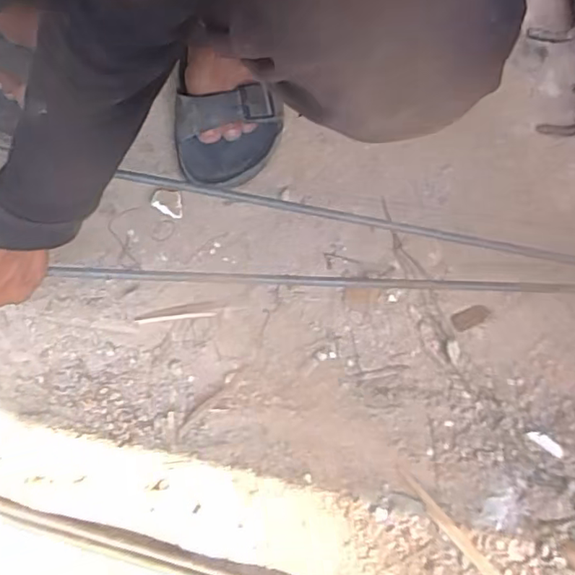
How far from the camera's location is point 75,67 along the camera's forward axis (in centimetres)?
29.9

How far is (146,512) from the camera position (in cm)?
52.3

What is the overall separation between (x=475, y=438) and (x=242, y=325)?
24.0 centimetres

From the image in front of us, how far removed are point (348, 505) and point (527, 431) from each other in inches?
7.29

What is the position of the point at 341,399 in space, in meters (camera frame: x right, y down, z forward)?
(0.048, 0.100, 0.589)

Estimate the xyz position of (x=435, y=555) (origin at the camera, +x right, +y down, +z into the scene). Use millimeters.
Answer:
(121, 220, 560)

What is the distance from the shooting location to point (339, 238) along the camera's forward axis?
599 millimetres

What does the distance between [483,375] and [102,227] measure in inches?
15.89

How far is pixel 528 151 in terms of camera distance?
62.7cm

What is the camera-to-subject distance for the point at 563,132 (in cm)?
62.7

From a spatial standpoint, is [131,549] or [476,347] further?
[476,347]

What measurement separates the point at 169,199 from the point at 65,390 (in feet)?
0.68

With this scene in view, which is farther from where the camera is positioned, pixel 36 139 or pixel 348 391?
pixel 348 391

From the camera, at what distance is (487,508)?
1.892 ft

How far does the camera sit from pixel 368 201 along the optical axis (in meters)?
0.60

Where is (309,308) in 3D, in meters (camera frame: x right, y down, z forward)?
(0.019, 0.015, 0.593)

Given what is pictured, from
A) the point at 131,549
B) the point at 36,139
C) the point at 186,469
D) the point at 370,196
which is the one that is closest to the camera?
the point at 36,139

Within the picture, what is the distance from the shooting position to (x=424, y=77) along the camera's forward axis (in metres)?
0.22

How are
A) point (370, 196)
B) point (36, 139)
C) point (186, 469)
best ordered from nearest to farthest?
point (36, 139) < point (186, 469) < point (370, 196)

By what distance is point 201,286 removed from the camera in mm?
576

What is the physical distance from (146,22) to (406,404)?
1.461 feet

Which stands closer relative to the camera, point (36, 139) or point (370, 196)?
point (36, 139)

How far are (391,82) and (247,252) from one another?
1.244 feet
